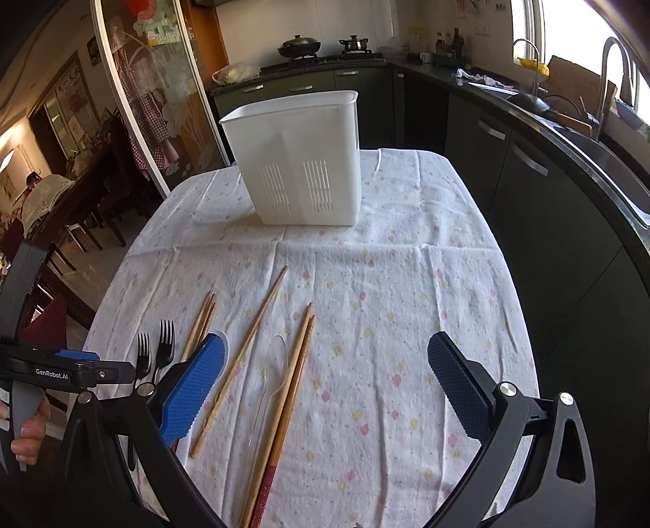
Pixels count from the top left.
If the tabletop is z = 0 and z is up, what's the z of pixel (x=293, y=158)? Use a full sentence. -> Relative to the tabletop, the height of pixel (x=293, y=158) is 4.0 inches.
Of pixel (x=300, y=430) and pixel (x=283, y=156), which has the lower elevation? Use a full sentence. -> The one that's lower is pixel (x=300, y=430).
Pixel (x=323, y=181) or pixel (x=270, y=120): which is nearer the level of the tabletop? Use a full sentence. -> Of pixel (x=323, y=181) and pixel (x=270, y=120), pixel (x=323, y=181) is lower.
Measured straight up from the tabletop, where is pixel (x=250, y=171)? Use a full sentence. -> Relative to the tabletop, the height of pixel (x=250, y=171) is 3.5 inches.
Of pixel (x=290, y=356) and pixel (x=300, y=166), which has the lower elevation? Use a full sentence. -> The one that's lower is pixel (x=290, y=356).
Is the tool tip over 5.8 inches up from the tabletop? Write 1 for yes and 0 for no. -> 0
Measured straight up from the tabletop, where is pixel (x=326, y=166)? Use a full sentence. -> Pixel (x=326, y=166) is 3.5 inches above the tabletop.
